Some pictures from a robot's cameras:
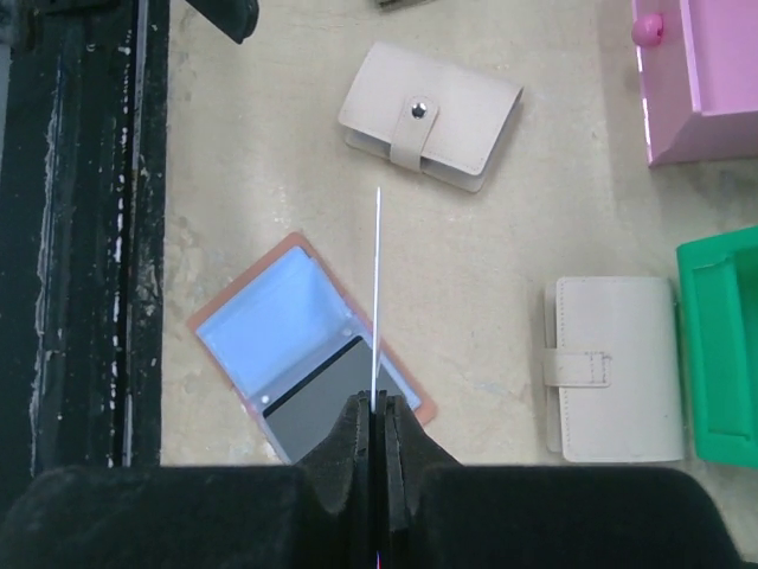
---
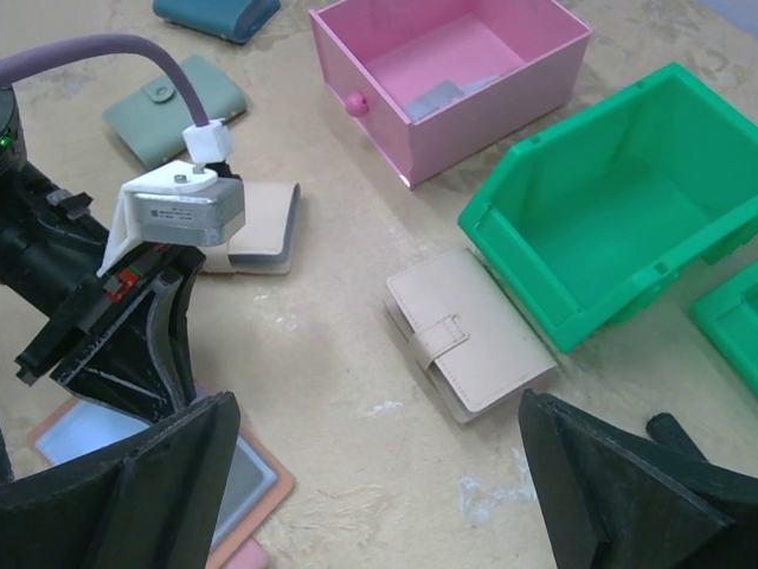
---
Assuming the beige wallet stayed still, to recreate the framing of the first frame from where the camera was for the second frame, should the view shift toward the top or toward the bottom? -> Toward the bottom
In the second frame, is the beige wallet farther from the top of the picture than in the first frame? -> Yes
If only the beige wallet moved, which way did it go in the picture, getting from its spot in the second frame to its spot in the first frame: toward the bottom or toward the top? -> Toward the top
